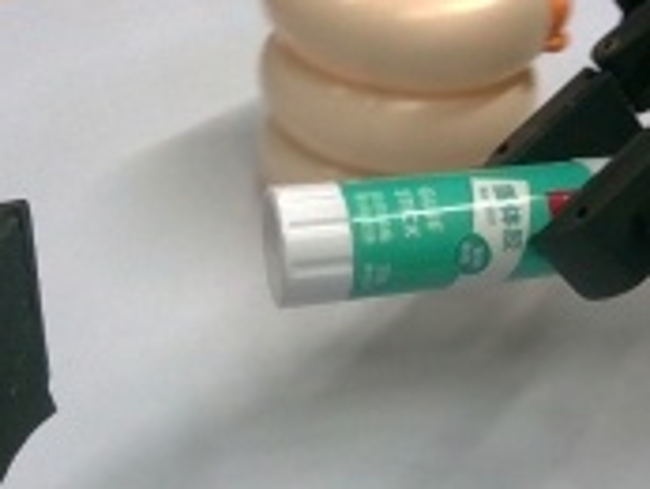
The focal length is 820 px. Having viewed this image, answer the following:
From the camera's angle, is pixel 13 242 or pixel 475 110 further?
pixel 475 110

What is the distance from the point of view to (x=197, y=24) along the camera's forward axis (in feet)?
1.463

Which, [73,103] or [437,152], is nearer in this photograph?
[437,152]

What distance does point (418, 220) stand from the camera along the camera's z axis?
163mm

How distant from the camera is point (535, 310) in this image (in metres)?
0.282

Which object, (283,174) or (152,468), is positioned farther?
(283,174)

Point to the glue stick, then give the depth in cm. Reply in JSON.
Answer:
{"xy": [422, 235], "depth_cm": 16.3}

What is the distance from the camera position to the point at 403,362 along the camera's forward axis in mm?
258

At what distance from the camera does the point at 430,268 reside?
16.5 cm

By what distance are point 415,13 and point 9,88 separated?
218mm

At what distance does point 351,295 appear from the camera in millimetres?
166

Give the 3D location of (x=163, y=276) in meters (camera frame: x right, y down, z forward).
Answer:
(-0.055, 0.010, 0.282)

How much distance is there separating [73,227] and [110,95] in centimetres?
9.9

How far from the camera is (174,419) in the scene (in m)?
0.235

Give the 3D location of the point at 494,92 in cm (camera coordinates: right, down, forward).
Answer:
(5.6, -5.1, 26.6)

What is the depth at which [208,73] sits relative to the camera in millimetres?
402

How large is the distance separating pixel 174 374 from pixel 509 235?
0.123 meters

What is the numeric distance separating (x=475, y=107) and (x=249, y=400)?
0.117m
